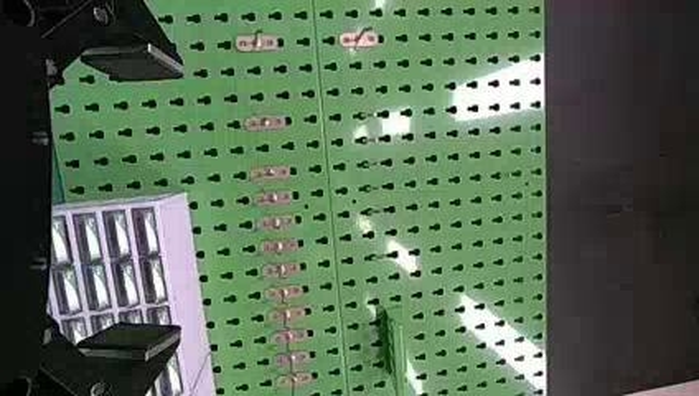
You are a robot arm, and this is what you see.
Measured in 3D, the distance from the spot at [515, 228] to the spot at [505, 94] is 0.30 meters.
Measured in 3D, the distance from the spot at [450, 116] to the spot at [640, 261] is 0.70 meters.
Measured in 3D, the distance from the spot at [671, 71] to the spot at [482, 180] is 0.60 meters.
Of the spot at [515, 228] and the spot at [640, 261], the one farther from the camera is the spot at [640, 261].
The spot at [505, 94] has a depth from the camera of 0.77 meters.
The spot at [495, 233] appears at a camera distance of 0.80 meters.
